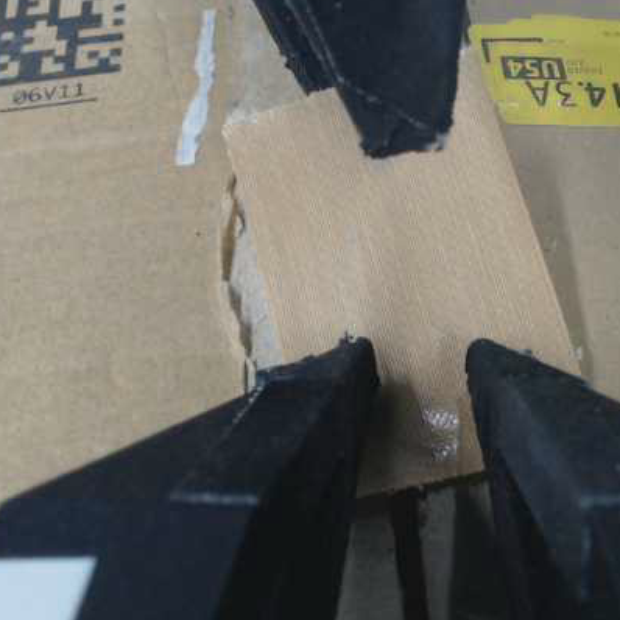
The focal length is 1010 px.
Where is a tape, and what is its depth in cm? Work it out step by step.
Pixel: (383, 215)
Endpoints: (272, 323), (535, 235)
Size in pixels = √((535 - 272)² + (323 - 235)²) = 277 px
Physical size ≈ 4.9 cm
Depth = focal length · physical size / size in pixels = 1010 · 4.9 / 277 = 17.9 cm
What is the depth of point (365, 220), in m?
0.179
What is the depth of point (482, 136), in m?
0.172
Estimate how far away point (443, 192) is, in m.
0.179
